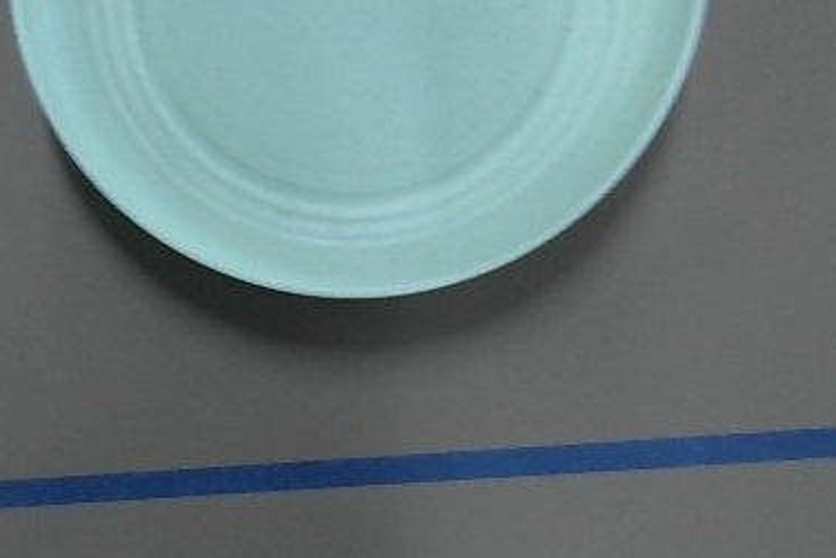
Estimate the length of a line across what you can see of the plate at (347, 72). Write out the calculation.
True span ≈ 21.9 cm
Edges: (30, 74), (683, 74)
Span in the image = 683 - 30 = 653 px
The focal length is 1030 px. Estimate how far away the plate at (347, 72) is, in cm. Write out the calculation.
Distance from the camera = focal length · true span / span in the image = 1030 · 21.9 / 653 = 34.5 cm
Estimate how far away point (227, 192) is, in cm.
35.2
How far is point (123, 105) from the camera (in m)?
0.356
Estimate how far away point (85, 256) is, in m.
0.377
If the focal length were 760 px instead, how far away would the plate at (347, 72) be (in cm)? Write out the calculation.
Distance from the camera = focal length · true span / span in the image = 760 · 21.9 / 653 = 25.5 cm
